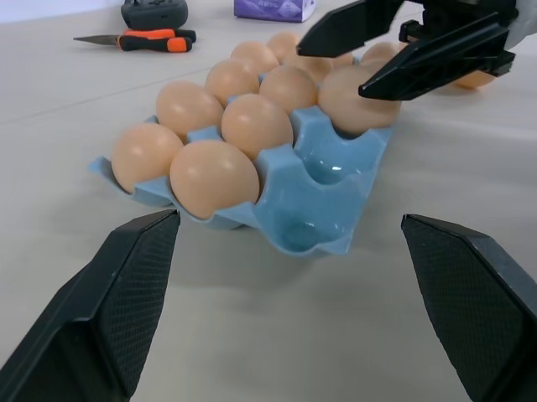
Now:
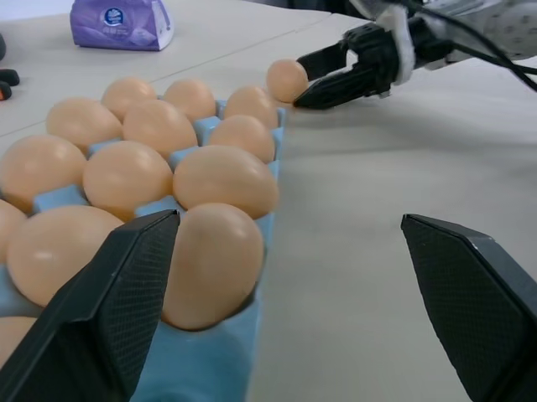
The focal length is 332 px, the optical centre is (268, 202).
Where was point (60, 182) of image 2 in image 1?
[240, 92]
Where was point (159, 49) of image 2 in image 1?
[302, 21]
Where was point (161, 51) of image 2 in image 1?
[303, 23]
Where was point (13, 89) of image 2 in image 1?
[192, 44]
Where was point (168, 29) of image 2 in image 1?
[311, 3]
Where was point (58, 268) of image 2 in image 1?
[245, 130]
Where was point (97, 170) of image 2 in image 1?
[267, 84]
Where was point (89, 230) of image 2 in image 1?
[265, 113]
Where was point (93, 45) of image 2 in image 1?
[248, 16]
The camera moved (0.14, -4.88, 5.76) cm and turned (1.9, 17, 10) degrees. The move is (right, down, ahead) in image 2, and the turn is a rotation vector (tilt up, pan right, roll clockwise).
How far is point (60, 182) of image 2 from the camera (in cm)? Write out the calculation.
Same point in image 1: (240, 92)
Lens distortion: small
With the camera's turn undone = (240, 92) rotated by (-1.9, -17, -10) degrees = (117, 112)
Shift in y = 112 - 182 = -70 px
Pixels from centre = 112 - 202 = -90 px
Depth = (focal length * move down - pixels from centre * move ahead) / shift = (332 * (-4.88) - (-90) * 5.76) / (-70) = (-1620.16 - (-518.4)) / (-70) = -1101.76 / (-70) = 15.7 cm
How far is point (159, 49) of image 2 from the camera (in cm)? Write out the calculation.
Same point in image 1: (302, 21)
Lens distortion: small
With the camera's turn undone = (302, 21) rotated by (-1.9, -17, -10) degrees = (172, 36)
Shift in x = 172 - 159 = 13 px
Pixels from centre = 172 - 268 = -96 px
Depth = (focal length * move right - pixels from centre * move ahead) / shift = (332 * 0.14 - (-96) * 5.76) / 13 = (46.48 - (-552.96)) / 13 = 599.44 / 13 = 46.1 cm
